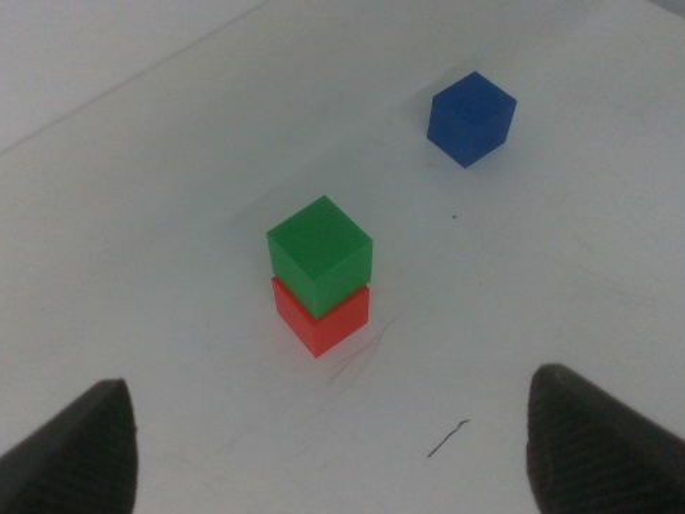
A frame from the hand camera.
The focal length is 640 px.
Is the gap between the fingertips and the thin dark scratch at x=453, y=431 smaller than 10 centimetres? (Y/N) N
